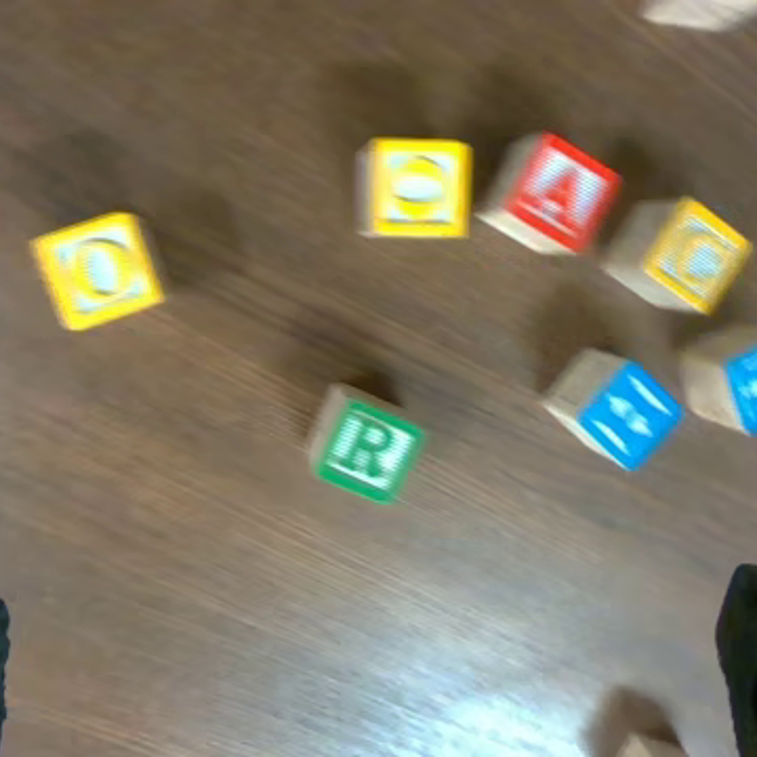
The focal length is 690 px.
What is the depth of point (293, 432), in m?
0.264
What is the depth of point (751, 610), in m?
0.081
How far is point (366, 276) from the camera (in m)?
0.257
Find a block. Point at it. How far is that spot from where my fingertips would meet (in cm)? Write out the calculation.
Where the fingertips would meet: at (334, 621), depth ≈ 9.5 cm
Block: at (554, 190), depth ≈ 22.9 cm
Ahead = object depth − fingertip depth = 22.9 − 9.5 = 13.4 cm
Right of the fingertips ≈ 7.2 cm
Down from the fingertips ≈ -9.7 cm
Total distance = √(ahead² + right² + down²) = √(13.4² + 7.2² + (-9.7)²) = 18.0 cm
